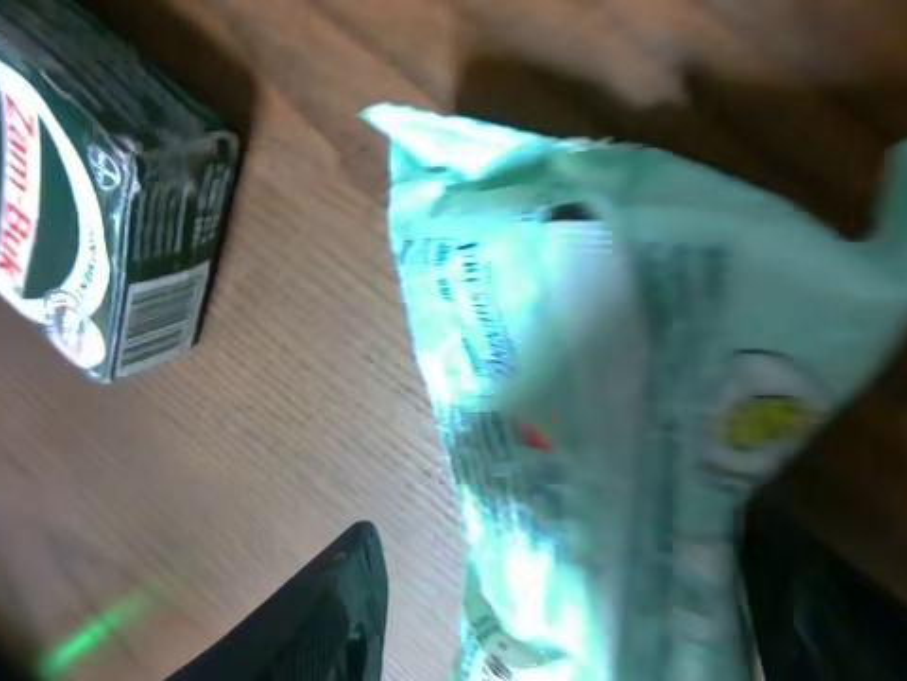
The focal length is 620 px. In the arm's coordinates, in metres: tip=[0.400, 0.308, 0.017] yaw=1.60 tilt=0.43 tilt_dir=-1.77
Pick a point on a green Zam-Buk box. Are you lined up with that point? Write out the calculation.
Green Zam-Buk box: at (91, 159)
Going straight down, the gripper lands at: (544, 563)
Error right in the image ≈ -0.089 m
Error up in the image ≈ 0.059 m
Image right, in the arm's axes = (cos(yaw), sin(yaw)) = (cos(1.60), sin(1.60)) = (-0.029, 1.000)
Image up, in the arm's axes = (-sin(yaw), cos(yaw)) = (-1.000, -0.029)
Move = error right × image right + error up × image up = -0.089 × (-0.029, 1.000) + 0.059 × (-1.000, -0.029) = (-0.056, -0.091) m
Goal = tip + move = (0.400, 0.308) + (-0.056, -0.091) = (0.344, 0.217) m
Distance to move = √((-0.056)² + (-0.091)²) = 0.107 m
Lined up (within 0.02 m)? 0.107 ≥ 0.02, so no
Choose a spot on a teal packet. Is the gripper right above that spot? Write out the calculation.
Teal packet: at (654, 322)
Going straight down, the gripper lands at: (544, 563)
Error right in the image ≈ 0.015 m
Error up in the image ≈ 0.042 m
Image right, in the arm's axes = (cos(yaw), sin(yaw)) = (cos(1.60), sin(1.60)) = (-0.029, 1.000)
Image up, in the arm's axes = (-sin(yaw), cos(yaw)) = (-1.000, -0.029)
Move = error right × image right + error up × image up = 0.015 × (-0.029, 1.000) + 0.042 × (-1.000, -0.029) = (-0.042, 0.014) m
Goal = tip + move = (0.400, 0.308) + (-0.042, 0.014) = (0.358, 0.322) m
Distance to move = √((-0.042)² + 0.014²) = 0.044 m
Lined up (within 0.02 m)? 0.044 ≥ 0.02, so no
